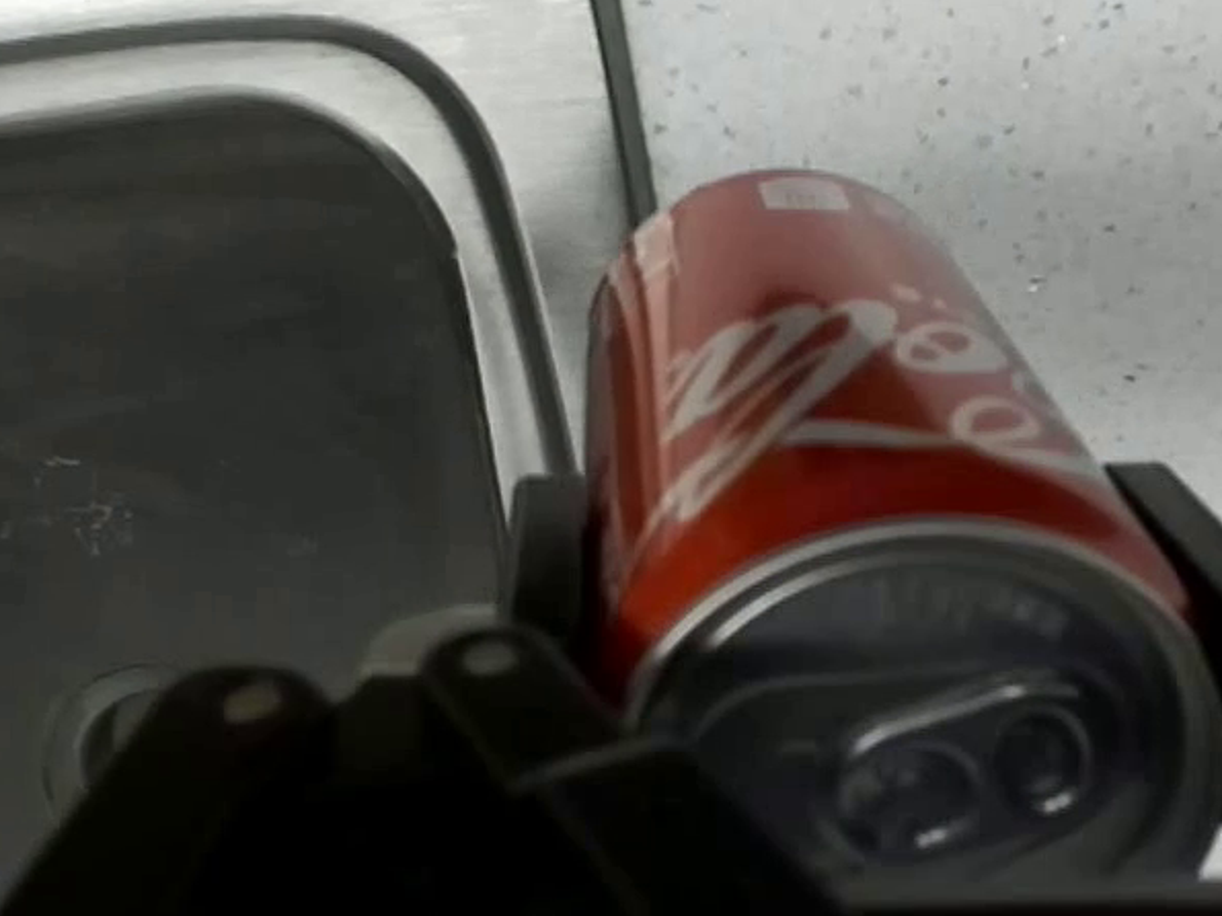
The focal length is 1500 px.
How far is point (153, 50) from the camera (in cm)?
35.0
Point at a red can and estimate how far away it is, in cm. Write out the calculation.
Pixel: (894, 629)
Endpoints: (595, 530), (1139, 524)
Apparent span = sqrt((1139 - 595)^2 + (530 - 524)^2) = 544 px
Physical span ≈ 5.1 cm
Depth = focal length * physical span / apparent span = 1500 * 5.1 / 544 = 14.1 cm
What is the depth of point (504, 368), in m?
0.369
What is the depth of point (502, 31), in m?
0.334
